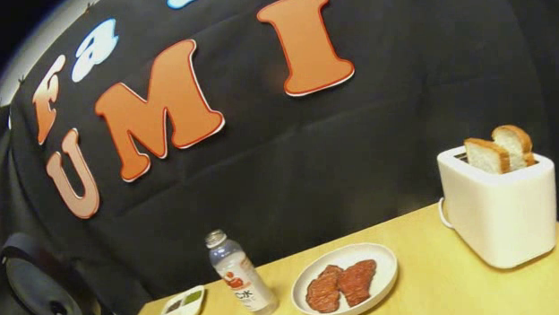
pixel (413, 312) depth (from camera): 298 millimetres
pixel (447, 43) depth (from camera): 546 millimetres
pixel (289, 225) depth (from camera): 696 millimetres
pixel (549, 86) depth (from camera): 447 millimetres
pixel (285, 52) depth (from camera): 624 millimetres
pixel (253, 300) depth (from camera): 459 millimetres
